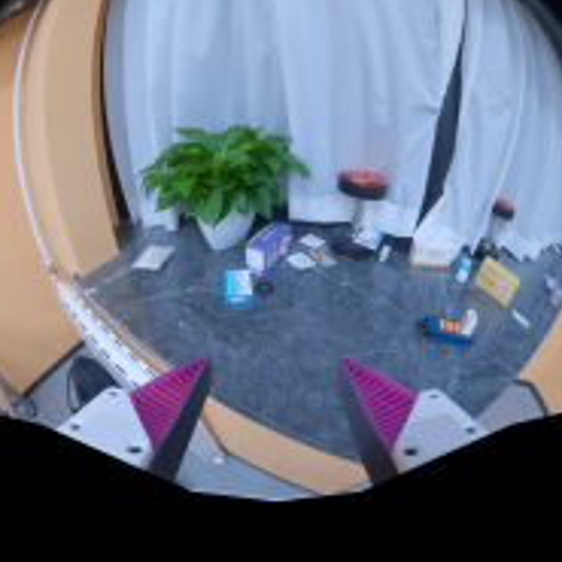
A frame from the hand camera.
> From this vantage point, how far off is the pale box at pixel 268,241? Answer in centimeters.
76.4
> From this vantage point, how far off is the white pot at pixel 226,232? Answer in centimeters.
83.6
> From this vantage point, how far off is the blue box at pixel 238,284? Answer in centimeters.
71.4
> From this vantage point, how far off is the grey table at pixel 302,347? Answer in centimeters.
59.4
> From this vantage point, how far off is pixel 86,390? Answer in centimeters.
90.2
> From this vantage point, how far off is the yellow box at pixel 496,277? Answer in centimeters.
69.1
